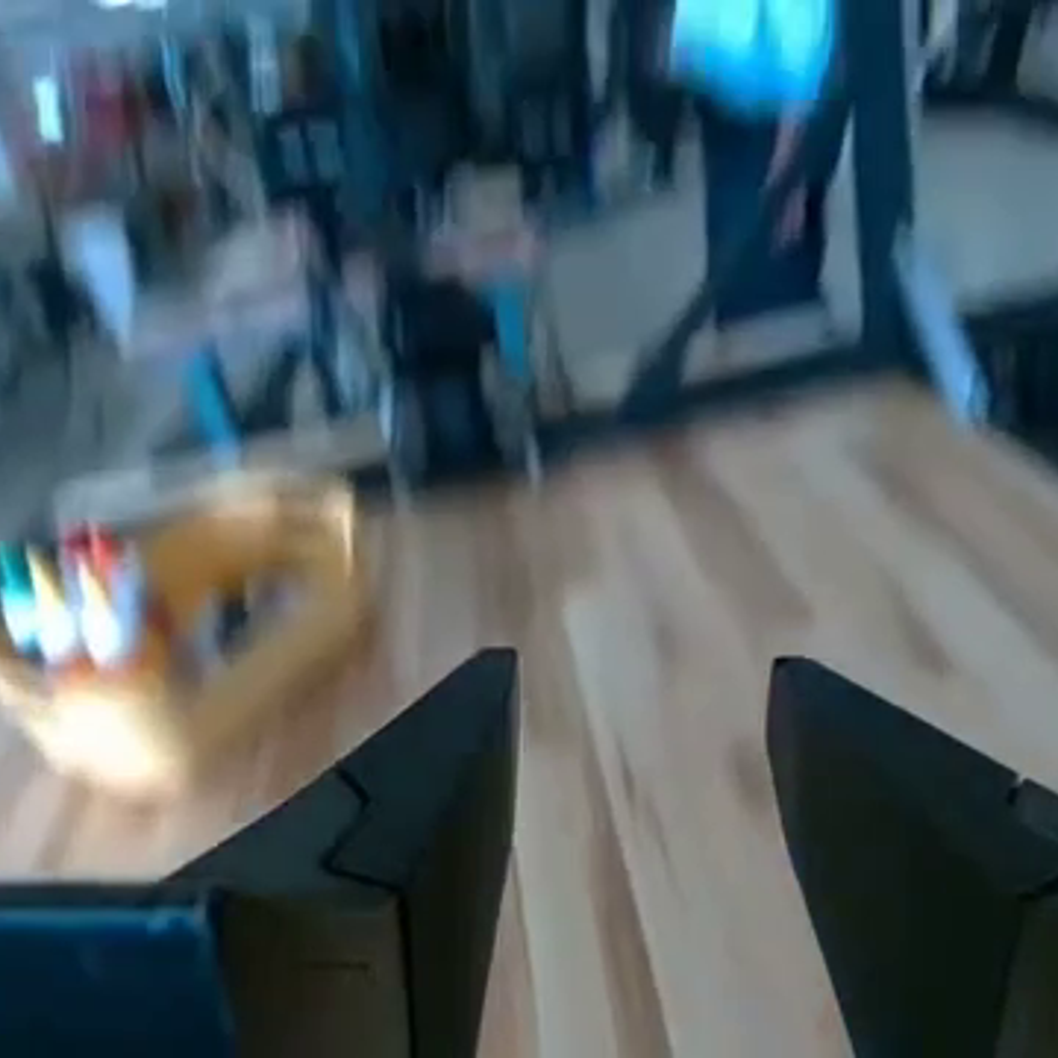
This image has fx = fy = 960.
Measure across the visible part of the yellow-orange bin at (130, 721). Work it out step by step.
True size: about 20.8 cm
Opposite edges: (28, 732), (356, 555)
Size in the image = sqrt((356 - 28)^2 + (732 - 555)^2) = 373 px
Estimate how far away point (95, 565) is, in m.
0.473
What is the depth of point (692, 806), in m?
0.412
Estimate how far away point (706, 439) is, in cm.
75.1
